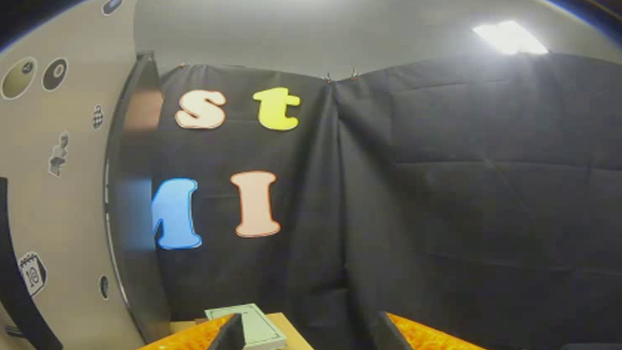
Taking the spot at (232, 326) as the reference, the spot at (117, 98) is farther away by 233 millimetres.
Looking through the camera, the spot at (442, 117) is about 808 millimetres away.
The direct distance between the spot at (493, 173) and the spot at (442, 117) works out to 259 millimetres.
